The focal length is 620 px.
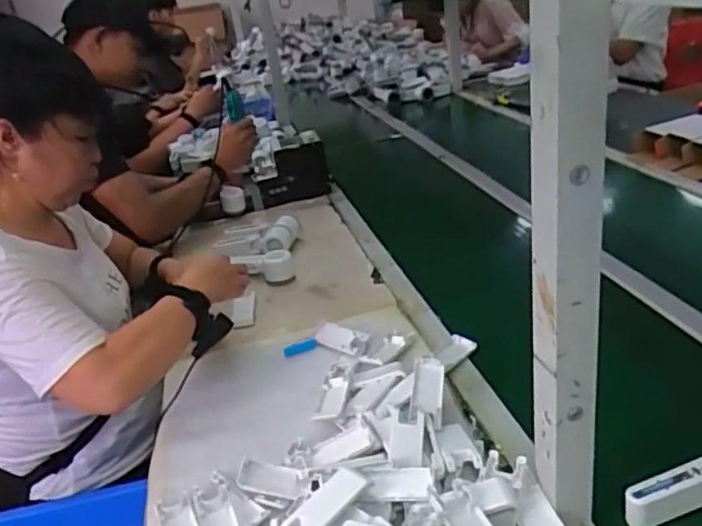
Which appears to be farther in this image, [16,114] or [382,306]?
[382,306]

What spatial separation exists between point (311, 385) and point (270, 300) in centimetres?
35.9

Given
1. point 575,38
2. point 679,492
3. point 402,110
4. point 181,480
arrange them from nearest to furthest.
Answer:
1. point 575,38
2. point 679,492
3. point 181,480
4. point 402,110

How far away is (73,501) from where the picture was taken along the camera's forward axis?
83.8cm

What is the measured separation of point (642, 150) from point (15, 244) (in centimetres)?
139.4

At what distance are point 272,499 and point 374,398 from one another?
0.19 m

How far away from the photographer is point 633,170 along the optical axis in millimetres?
1524

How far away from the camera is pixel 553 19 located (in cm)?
44.4

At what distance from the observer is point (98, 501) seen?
32.55 inches

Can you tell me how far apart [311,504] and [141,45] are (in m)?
1.19

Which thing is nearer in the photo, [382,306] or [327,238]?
[382,306]

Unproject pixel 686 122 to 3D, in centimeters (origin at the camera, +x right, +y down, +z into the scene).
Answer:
(85.2, -35.9, 164.2)

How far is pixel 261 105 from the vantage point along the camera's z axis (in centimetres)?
235.8

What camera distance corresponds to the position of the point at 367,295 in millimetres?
1089

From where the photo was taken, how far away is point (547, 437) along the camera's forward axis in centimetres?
60.2

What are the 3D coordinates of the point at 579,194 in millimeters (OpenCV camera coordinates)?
(177, -53, 496)

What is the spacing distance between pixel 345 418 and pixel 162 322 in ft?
0.88

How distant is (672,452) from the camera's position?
0.66 meters

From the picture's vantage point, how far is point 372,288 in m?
1.11

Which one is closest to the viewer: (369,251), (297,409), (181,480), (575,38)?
(575,38)

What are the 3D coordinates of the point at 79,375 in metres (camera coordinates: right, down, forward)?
(-0.329, 0.137, 0.733)

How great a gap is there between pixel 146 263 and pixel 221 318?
0.33 metres
